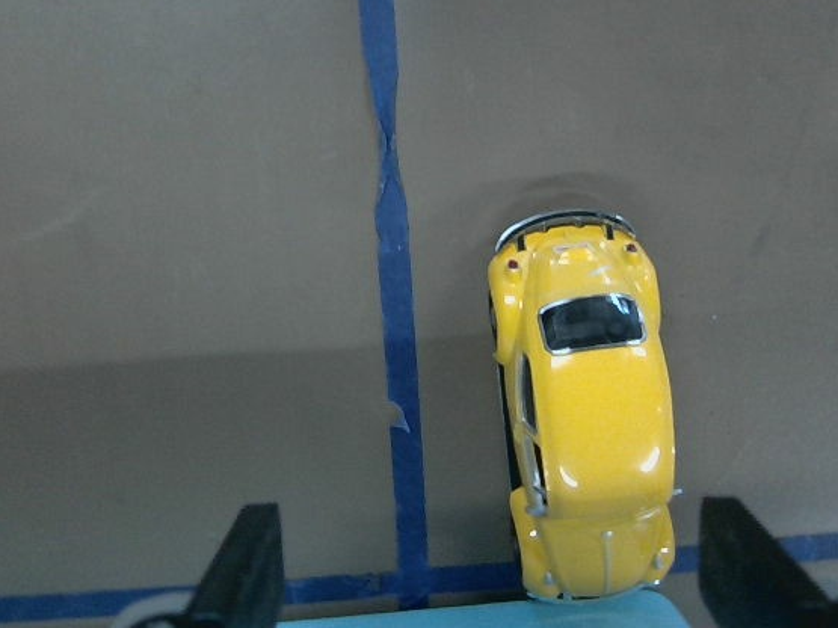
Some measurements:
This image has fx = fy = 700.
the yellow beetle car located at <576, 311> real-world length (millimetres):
110
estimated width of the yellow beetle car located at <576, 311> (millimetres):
45
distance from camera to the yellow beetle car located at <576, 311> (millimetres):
186
